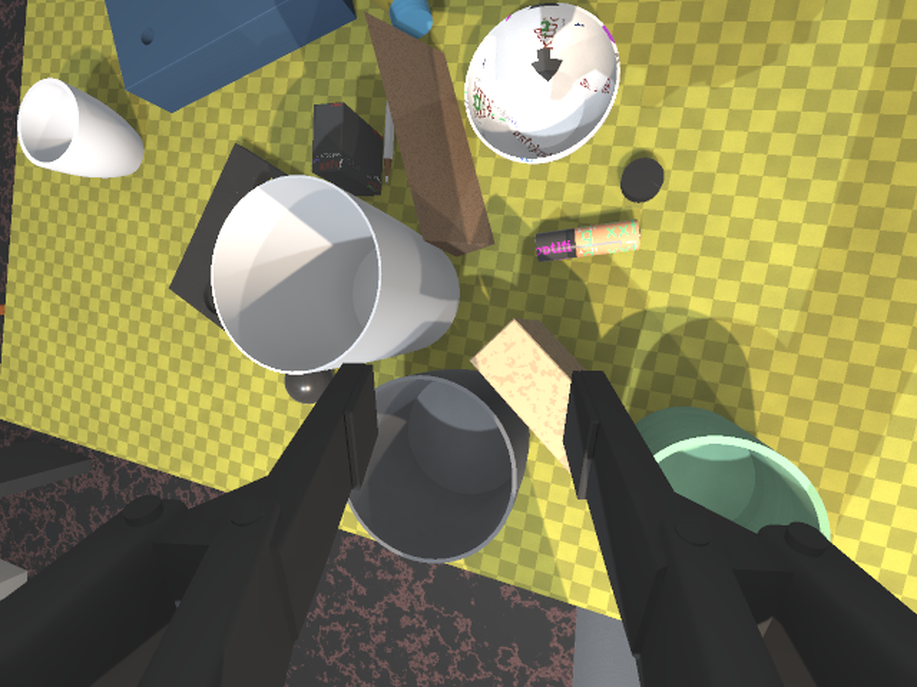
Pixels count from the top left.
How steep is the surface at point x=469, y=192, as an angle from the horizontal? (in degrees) 66
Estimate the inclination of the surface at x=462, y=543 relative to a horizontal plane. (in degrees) 89
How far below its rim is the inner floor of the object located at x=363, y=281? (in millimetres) 146
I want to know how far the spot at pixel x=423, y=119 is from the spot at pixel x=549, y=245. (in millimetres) 126
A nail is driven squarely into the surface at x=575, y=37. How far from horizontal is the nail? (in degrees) 29
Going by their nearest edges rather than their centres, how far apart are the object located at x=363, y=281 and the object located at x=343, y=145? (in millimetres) 34
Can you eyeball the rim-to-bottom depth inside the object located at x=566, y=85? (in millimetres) 38
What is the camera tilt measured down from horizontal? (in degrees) 73
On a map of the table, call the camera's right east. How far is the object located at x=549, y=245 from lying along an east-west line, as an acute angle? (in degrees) 5
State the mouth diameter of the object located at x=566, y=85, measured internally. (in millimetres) 98
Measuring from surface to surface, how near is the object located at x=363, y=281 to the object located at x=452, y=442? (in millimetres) 17
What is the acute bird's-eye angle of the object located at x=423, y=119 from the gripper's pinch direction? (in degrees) 73
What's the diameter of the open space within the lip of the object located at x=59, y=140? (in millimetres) 67
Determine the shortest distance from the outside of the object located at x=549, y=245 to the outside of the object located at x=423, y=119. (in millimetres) 34
